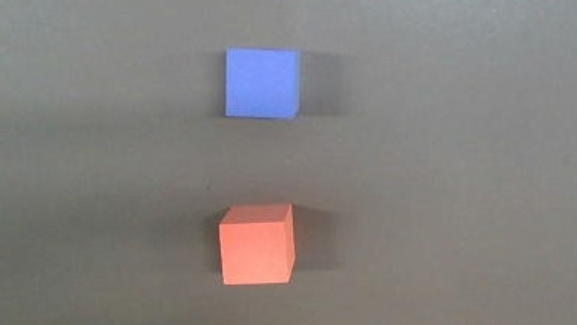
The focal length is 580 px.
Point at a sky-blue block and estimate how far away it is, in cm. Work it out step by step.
Position in the image: (262, 75)
Edges: (226, 83), (298, 83)
Span in pixels = 298 − 226 = 72 px
Physical span ≈ 6.4 cm
Depth = focal length × physical span / span in pixels = 580 × 6.4 / 72 = 51.6 cm
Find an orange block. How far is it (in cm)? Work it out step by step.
Position in the image: (256, 230)
Edges: (254, 206), (260, 283)
Span in pixels = √((260 − 254)² + (283 − 206)²) = 77 px
Physical span ≈ 7.4 cm
Depth = focal length × physical span / span in pixels = 580 × 7.4 / 77 = 55.7 cm
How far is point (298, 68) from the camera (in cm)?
51.4
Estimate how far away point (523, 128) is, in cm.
58.2
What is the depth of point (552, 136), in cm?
58.3
